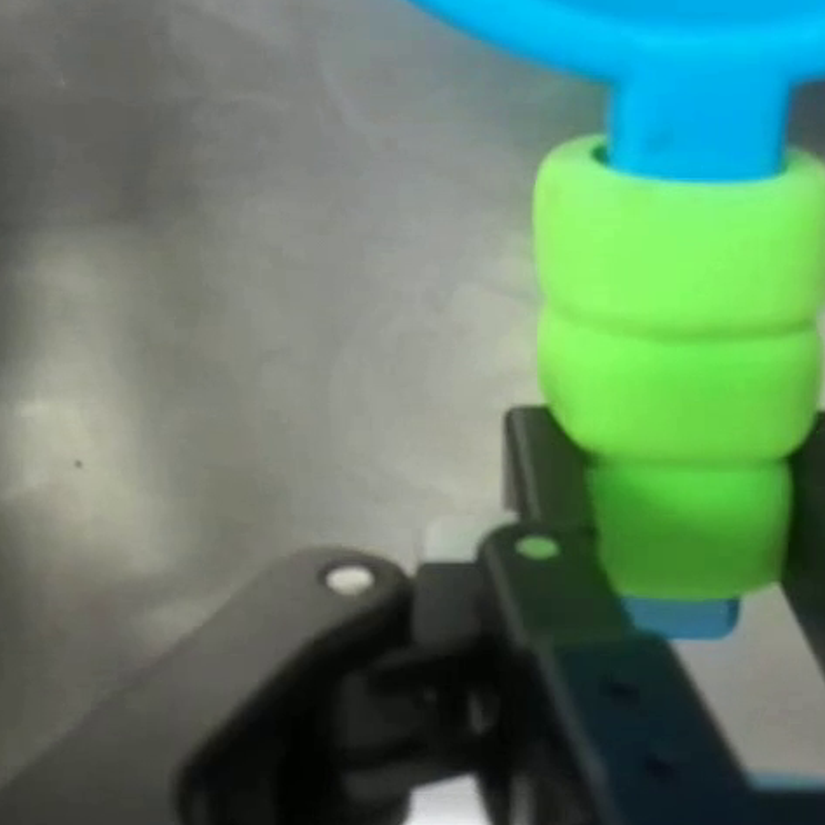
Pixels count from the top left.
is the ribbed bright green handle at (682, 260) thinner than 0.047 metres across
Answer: yes
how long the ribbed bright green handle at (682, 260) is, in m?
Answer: approx. 0.051 metres
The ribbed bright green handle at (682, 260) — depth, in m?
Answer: approx. 0.145 metres
